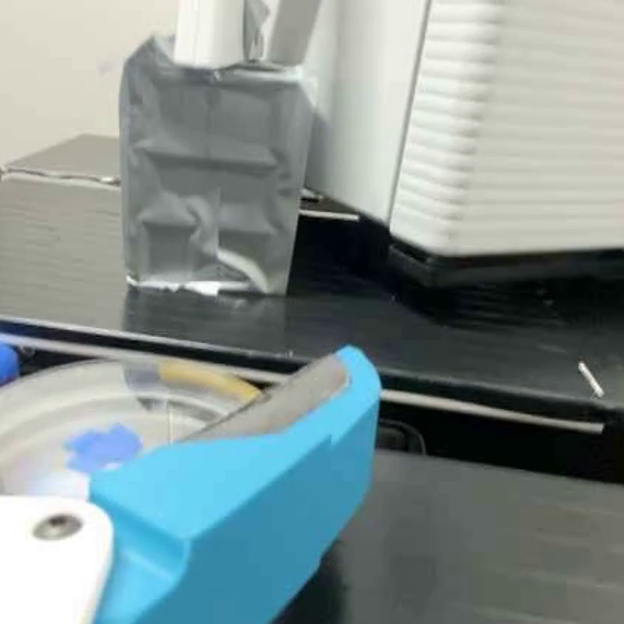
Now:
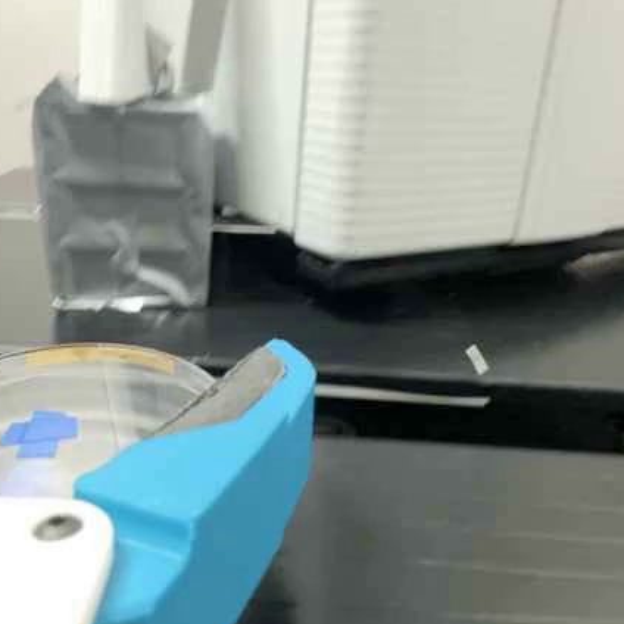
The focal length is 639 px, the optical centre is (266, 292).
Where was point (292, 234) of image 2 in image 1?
[386, 224]
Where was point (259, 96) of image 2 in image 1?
[360, 71]
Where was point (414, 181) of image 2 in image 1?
[531, 174]
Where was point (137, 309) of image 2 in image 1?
[213, 292]
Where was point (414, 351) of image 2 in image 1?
[517, 362]
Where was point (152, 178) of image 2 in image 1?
[240, 154]
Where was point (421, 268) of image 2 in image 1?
[525, 270]
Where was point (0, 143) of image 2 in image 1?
[66, 108]
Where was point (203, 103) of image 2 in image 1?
[303, 74]
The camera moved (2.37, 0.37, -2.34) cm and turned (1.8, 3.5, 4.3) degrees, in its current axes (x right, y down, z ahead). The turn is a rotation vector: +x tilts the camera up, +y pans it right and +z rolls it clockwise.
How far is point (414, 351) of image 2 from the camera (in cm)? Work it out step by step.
In image 1: (517, 362)
Lens distortion: small
Without the rotation = (517, 362) rotated by (-1.8, -3.5, -4.3) degrees = (479, 363)
Shift in x = 479 - 414 = 65 px
Pixels from centre = 479 - 266 = 213 px
Depth = (focal length × move right - pixels from centre × move ahead) / shift = (639 × 2.37 - 213 × (-2.34)) / 65 = (1514.43 - (-498.42)) / 65 = 2012.85 / 65 = 31.0 cm
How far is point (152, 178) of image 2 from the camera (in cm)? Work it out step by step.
In image 1: (240, 154)
Lens distortion: small
Without the rotation = (240, 154) rotated by (-1.8, -3.5, -4.3) degrees = (192, 178)
Shift in x = 192 - 152 = 40 px
Pixels from centre = 192 - 266 = -74 px
Depth = (focal length × move right - pixels from centre × move ahead) / shift = (639 × 2.37 - (-74) × (-2.34)) / 40 = (1514.43 - 173.16) / 40 = 1341.27 / 40 = 33.5 cm
